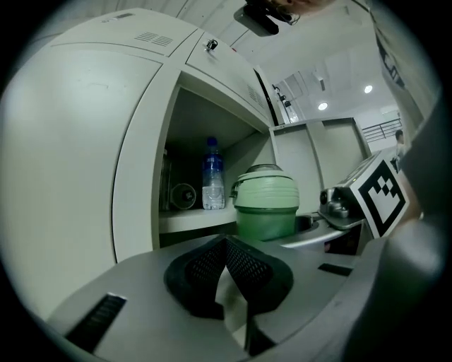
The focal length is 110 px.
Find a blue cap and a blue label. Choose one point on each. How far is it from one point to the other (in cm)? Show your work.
Blue cap: pixel (210, 141), depth ≈ 32.9 cm
Blue label: pixel (212, 161), depth ≈ 30.5 cm
Gap across the image ≈ 7.1 cm
Depth gap = 32.9 − 30.5 = 2.4 cm
Total distance = √(gap across the image² + depth gap²) = √(7.1² + 2.4²) = 7.5 cm
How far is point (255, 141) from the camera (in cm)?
31.8
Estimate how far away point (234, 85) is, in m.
0.191
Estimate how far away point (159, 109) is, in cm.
8.5
